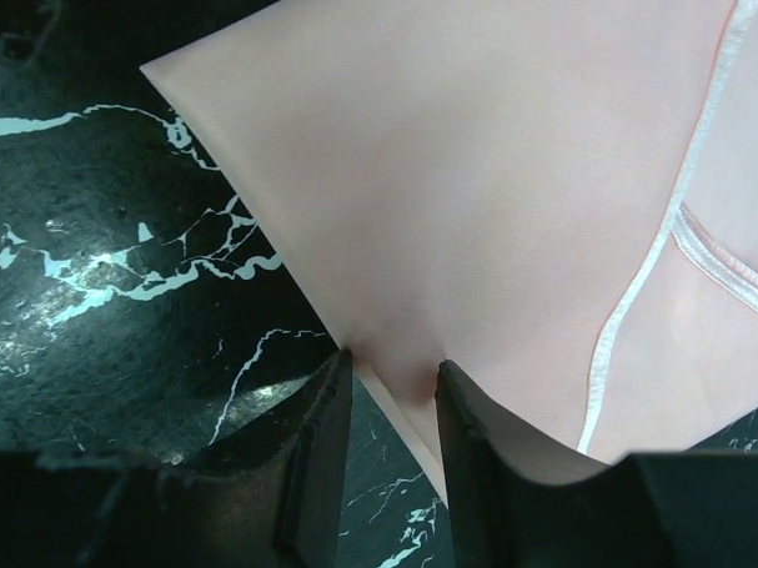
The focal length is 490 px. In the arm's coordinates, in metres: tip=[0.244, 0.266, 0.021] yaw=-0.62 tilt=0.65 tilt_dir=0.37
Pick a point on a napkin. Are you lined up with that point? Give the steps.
Napkin: pixel (491, 175)
Spot straight below the gripper: (390, 368)
Gap right in the picture ≈ 0.030 m
Gap up in the picture ≈ 0.056 m
Picture right, in the arm's axes = (cos(yaw), sin(yaw)) = (cos(-0.62), sin(-0.62)) = (0.814, -0.581)
Picture up, in the arm's axes = (-sin(yaw), cos(yaw)) = (0.581, 0.814)
Move = gap right × picture right + gap up × picture up = 0.030 × (0.814, -0.581) + 0.056 × (0.581, 0.814) = (0.057, 0.028) m
Target = tip + move = (0.244, 0.266) + (0.057, 0.028) = (0.301, 0.294) m
Distance to move = √(0.057² + 0.028²) = 0.064 m
Lined up (within 0.02 m)? 0.064 ≥ 0.02, so no
